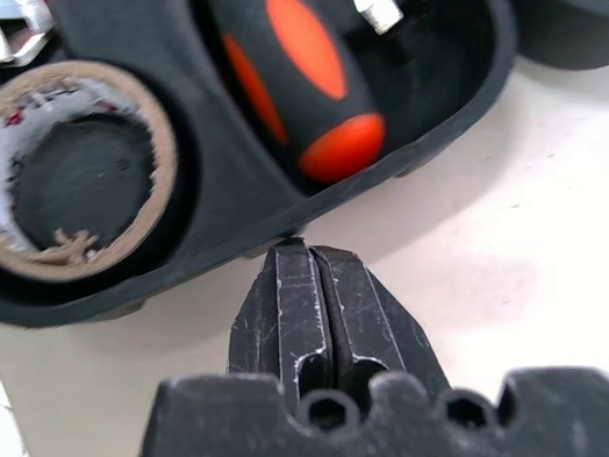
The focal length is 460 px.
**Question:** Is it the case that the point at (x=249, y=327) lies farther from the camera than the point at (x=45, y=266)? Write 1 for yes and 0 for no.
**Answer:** 0

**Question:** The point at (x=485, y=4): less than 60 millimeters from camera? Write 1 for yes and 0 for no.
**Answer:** 0

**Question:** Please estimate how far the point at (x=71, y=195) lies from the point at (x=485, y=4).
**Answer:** 113 millimeters.

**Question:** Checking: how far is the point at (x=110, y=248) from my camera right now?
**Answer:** 103 millimeters.

